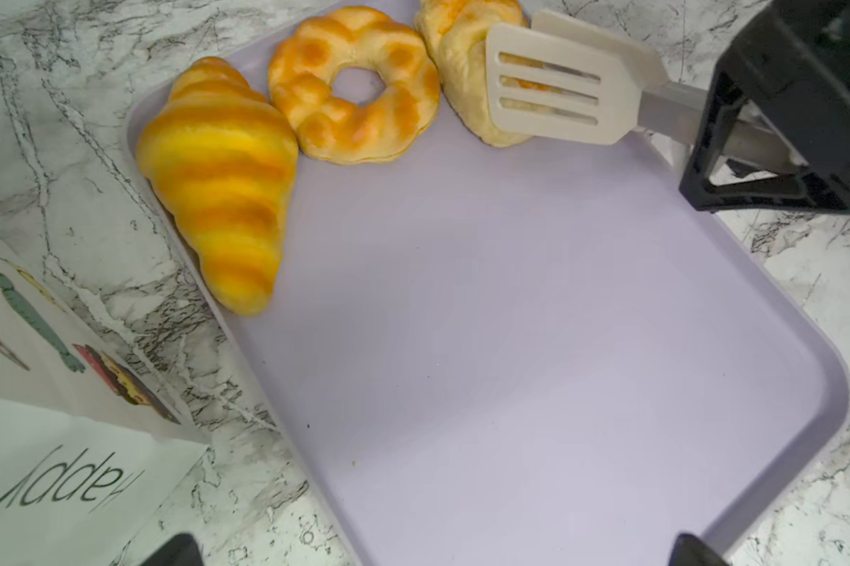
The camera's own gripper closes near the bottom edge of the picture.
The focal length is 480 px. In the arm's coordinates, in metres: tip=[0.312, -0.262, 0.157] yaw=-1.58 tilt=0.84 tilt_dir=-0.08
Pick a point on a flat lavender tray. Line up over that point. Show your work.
Flat lavender tray: at (539, 370)
Spot straight below the gripper: (403, 519)
Error right in the picture ≈ 0.073 m
Error up in the picture ≈ 0.069 m
Picture right, in the arm's axes = (cos(yaw), sin(yaw)) = (cos(-1.58), sin(-1.58)) = (-0.009, -1.000)
Picture up, in the arm's axes = (-sin(yaw), cos(yaw)) = (1.000, -0.009)
Move = error right × picture right + error up × picture up = 0.073 × (-0.009, -1.000) + 0.069 × (1.000, -0.009) = (0.068, -0.074) m
New position = tip + move = (0.312, -0.262) + (0.068, -0.074) = (0.380, -0.336) m
Length of the move = √(0.068² + (-0.074)²) = 0.100 m
Lined up before moving (within 0.02 m)? 0.100 ≥ 0.02, so no
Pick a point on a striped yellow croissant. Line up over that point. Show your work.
Striped yellow croissant: at (219, 179)
Spot straight below the gripper: (403, 519)
Error right in the picture ≈ -0.096 m
Error up in the picture ≈ 0.149 m
Picture right, in the arm's axes = (cos(yaw), sin(yaw)) = (cos(-1.58), sin(-1.58)) = (-0.009, -1.000)
Picture up, in the arm's axes = (-sin(yaw), cos(yaw)) = (1.000, -0.009)
Move = error right × picture right + error up × picture up = -0.096 × (-0.009, -1.000) + 0.149 × (1.000, -0.009) = (0.150, 0.095) m
New position = tip + move = (0.312, -0.262) + (0.150, 0.095) = (0.462, -0.167) m
Length of the move = √(0.150² + 0.095²) = 0.178 m
Lined up before moving (within 0.02 m)? 0.178 ≥ 0.02, so no
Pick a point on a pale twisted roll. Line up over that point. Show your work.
Pale twisted roll: at (465, 40)
Spot straight below the gripper: (403, 519)
Error right in the picture ≈ 0.033 m
Error up in the picture ≈ 0.245 m
Picture right, in the arm's axes = (cos(yaw), sin(yaw)) = (cos(-1.58), sin(-1.58)) = (-0.009, -1.000)
Picture up, in the arm's axes = (-sin(yaw), cos(yaw)) = (1.000, -0.009)
Move = error right × picture right + error up × picture up = 0.033 × (-0.009, -1.000) + 0.245 × (1.000, -0.009) = (0.245, -0.035) m
New position = tip + move = (0.312, -0.262) + (0.245, -0.035) = (0.557, -0.297) m
Length of the move = √(0.245² + (-0.035)²) = 0.247 m
Lined up before moving (within 0.02 m)? 0.247 ≥ 0.02, so no
